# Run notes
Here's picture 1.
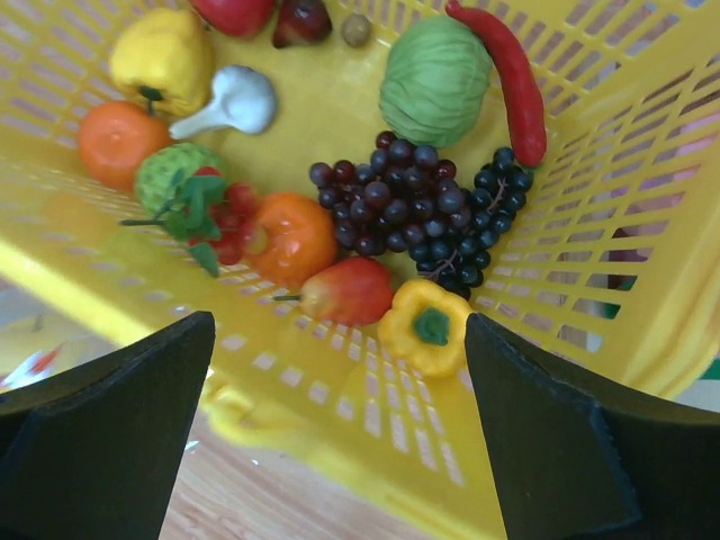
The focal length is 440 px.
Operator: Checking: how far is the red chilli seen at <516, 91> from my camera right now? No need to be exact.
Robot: 34 centimeters
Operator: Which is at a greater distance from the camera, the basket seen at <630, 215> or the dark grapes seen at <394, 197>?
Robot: The dark grapes
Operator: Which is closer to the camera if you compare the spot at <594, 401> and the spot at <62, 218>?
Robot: The spot at <594, 401>
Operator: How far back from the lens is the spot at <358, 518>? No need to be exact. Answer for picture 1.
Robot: 41 centimeters
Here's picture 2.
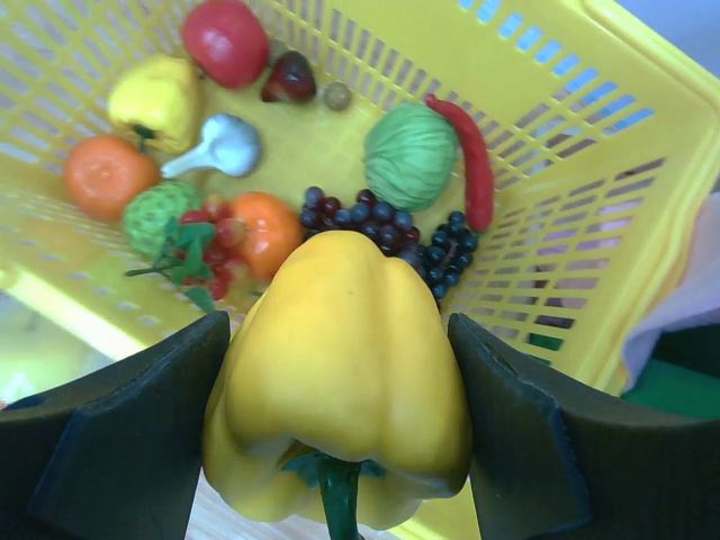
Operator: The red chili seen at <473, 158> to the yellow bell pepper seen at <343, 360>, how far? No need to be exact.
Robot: 35 centimeters
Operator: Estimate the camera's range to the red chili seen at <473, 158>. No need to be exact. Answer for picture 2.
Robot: 41 centimeters
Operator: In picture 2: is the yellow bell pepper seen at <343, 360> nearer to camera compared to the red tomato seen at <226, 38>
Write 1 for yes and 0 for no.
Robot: 1
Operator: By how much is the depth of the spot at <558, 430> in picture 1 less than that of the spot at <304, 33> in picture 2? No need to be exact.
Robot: 34 centimeters
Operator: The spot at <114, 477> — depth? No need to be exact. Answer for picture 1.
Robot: 9 centimeters
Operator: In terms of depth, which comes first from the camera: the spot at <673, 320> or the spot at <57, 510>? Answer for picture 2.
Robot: The spot at <57, 510>
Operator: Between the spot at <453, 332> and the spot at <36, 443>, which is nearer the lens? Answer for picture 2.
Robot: The spot at <36, 443>
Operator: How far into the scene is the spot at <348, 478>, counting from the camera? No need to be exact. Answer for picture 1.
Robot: 17 centimeters
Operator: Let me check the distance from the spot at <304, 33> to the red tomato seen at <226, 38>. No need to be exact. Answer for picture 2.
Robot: 8 centimeters
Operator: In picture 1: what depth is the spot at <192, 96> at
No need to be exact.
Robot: 38 centimeters
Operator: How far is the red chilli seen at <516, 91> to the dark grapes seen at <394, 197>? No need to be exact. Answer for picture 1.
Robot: 13 centimeters
